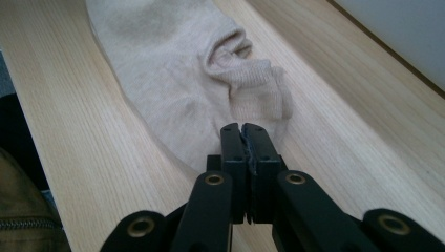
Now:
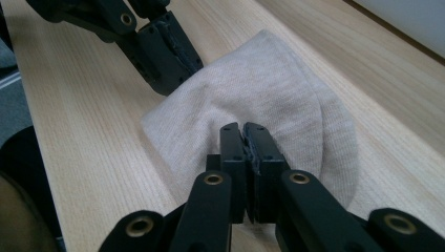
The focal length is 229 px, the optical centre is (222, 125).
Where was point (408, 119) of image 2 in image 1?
[348, 94]
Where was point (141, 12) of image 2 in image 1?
moved
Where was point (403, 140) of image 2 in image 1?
[341, 112]
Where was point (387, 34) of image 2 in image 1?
[341, 17]
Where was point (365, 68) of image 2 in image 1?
[318, 49]
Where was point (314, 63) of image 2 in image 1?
[274, 43]
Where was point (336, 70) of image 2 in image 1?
[293, 51]
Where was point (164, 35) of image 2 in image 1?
moved
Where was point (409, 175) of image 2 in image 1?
[342, 142]
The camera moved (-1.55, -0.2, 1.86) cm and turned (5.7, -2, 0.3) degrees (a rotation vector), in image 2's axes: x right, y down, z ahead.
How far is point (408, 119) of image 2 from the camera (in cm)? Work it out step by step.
Same point in image 1: (348, 94)
Lens distortion: small
Corrected for the turn = (348, 94) rotated by (-5.7, 2, -0.3) degrees = (357, 116)
Parallax in x = 357 - 408 = -51 px
Pixels from centre = 357 - 222 = 135 px
Depth = (focal length · move right - pixels from centre · move ahead) / parallax = (229 · (-1.55) - 135 · 1.86) / (-51) = (-354.95 - 251.1) / (-51) = -606.05 / (-51) = 11.9 cm
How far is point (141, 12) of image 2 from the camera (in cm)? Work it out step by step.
Same point in image 1: it moved, so can't triangulate
Estimated depth ≈ 11.9 cm
